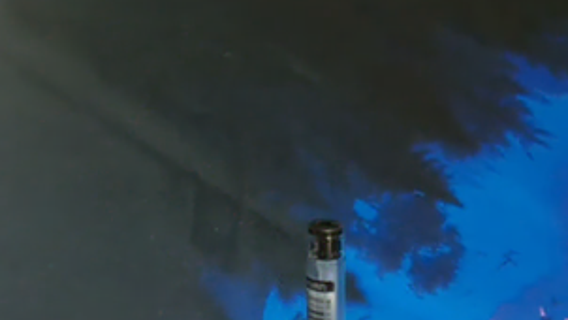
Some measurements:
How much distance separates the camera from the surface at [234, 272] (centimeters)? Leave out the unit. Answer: 42.5
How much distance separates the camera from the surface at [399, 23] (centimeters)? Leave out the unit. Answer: 58.9
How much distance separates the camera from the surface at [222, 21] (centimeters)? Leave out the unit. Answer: 52.9
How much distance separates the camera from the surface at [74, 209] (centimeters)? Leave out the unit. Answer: 41.0
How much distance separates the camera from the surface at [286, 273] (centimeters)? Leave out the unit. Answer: 43.6
